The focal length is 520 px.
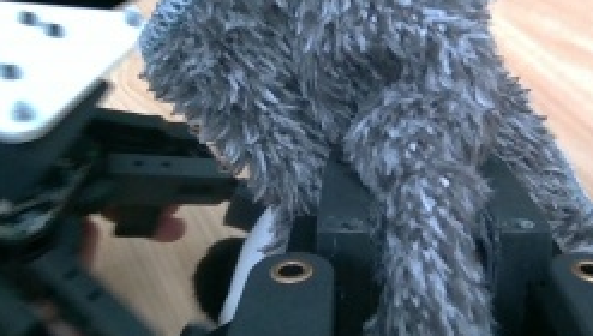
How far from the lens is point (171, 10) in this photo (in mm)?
100

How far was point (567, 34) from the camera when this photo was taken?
31.6cm

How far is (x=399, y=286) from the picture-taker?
73 millimetres

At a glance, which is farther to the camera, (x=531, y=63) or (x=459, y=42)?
(x=531, y=63)

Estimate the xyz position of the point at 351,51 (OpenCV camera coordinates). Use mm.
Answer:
(10, -21, 92)

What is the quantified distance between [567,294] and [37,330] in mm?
146

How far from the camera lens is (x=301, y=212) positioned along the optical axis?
0.322 ft

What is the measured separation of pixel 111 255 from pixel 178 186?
0.396 feet

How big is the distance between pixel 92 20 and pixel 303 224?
11.7 cm

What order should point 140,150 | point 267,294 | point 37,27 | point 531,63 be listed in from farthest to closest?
1. point 531,63
2. point 140,150
3. point 37,27
4. point 267,294

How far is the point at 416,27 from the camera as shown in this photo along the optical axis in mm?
89

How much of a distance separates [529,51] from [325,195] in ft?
0.934

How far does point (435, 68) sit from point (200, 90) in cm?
4.3

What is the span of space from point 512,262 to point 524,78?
268 mm

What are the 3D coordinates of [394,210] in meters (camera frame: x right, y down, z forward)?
(0.015, 0.006, 0.079)

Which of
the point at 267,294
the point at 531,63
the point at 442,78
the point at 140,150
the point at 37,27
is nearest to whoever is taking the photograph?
the point at 267,294

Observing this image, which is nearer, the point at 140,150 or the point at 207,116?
the point at 207,116

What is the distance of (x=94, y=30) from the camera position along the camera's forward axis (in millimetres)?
169

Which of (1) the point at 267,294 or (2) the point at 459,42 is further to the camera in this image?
(2) the point at 459,42

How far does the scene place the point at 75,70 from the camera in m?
0.157

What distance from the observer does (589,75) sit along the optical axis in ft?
0.971

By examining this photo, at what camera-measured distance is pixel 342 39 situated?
92 millimetres

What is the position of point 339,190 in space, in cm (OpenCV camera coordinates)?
(0.7, 0.4, 8.6)
